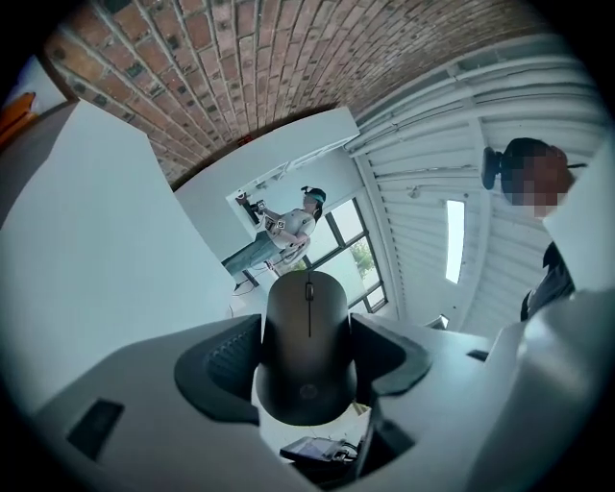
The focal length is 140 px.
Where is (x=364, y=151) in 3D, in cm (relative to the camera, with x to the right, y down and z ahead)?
(90.3, -146.7, 195.1)

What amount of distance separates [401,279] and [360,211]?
2.030 metres

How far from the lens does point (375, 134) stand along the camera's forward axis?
154.2 cm

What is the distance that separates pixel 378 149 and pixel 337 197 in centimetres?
107.3

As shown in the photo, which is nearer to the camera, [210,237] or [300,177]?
[210,237]

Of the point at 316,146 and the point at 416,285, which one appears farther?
the point at 416,285

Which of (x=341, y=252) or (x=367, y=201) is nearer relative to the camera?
(x=367, y=201)

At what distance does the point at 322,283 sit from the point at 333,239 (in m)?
3.067

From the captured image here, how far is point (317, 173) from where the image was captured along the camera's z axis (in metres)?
2.295

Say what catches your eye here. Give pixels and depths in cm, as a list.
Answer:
- black computer mouse (307, 346): 8.5 cm

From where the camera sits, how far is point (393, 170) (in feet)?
6.459

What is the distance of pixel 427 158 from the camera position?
132.9 centimetres

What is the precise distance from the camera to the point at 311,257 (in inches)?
121.16

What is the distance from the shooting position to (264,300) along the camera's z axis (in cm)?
255.8

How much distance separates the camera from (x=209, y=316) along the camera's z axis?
25.6 centimetres

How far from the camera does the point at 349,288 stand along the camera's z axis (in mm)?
3556

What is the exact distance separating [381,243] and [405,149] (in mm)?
1980

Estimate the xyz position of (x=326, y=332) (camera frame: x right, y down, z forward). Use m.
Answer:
(0.014, 0.061, 0.092)
